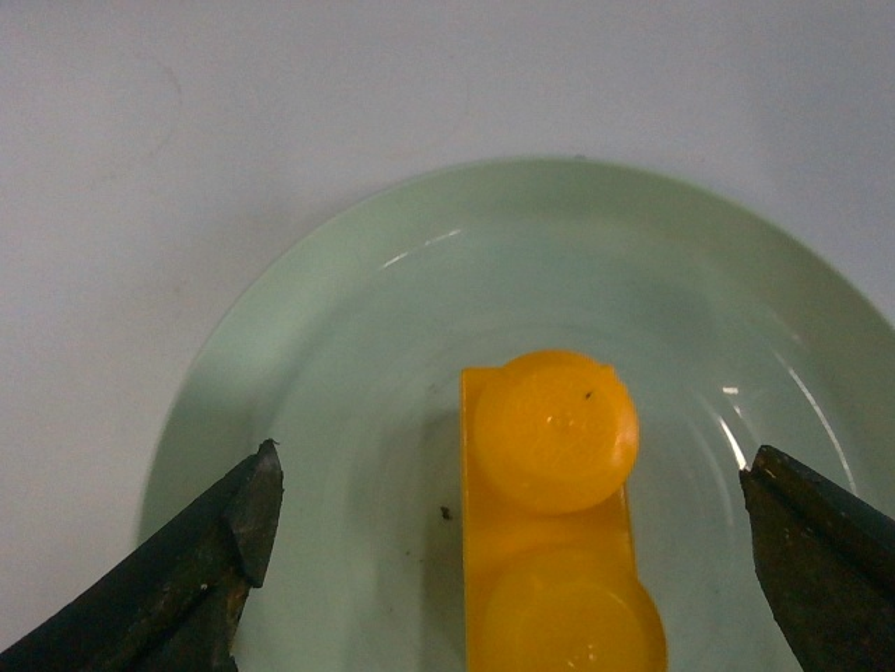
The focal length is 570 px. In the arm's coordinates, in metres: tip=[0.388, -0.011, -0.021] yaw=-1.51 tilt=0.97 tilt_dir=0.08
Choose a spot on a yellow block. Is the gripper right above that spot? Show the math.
Yellow block: pixel (553, 520)
Going straight down, the gripper lands at: (507, 479)
Error right in the image ≈ 0.007 m
Error up in the image ≈ -0.007 m
Image right, in the arm's axes = (cos(yaw), sin(yaw)) = (cos(-1.51), sin(-1.51)) = (0.061, -0.998)
Image up, in the arm's axes = (-sin(yaw), cos(yaw)) = (0.998, 0.061)
Move = error right * image right + error up * image up = 0.007 * (0.061, -0.998) + (-0.007) * (0.998, 0.061) = (-0.007, -0.007) m
Target = tip + move = (0.388, -0.011) + (-0.007, -0.007) = (0.381, -0.018) m
Length of the move = sqrt((-0.007)^2 + (-0.007)^2) = 0.010 m
Lined up (within 0.02 m)? 0.010 < 0.02, so yes
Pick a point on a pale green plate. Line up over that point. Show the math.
Pale green plate: pixel (351, 321)
Going straight down, the gripper lands at: (507, 479)
Error right in the image ≈ -0.038 m
Error up in the image ≈ 0.050 m
Image right, in the arm's axes = (cos(yaw), sin(yaw)) = (cos(-1.51), sin(-1.51)) = (0.061, -0.998)
Image up, in the arm's axes = (-sin(yaw), cos(yaw)) = (0.998, 0.061)
Move = error right * image right + error up * image up = -0.038 * (0.061, -0.998) + 0.050 * (0.998, 0.061) = (0.048, 0.041) m
Target = tip + move = (0.388, -0.011) + (0.048, 0.041) = (0.436, 0.030) m
Length of the move = sqrt(0.048^2 + 0.041^2) = 0.063 m
Lined up to begin with (within 0.02 m)? 0.063 >= 0.02, so no
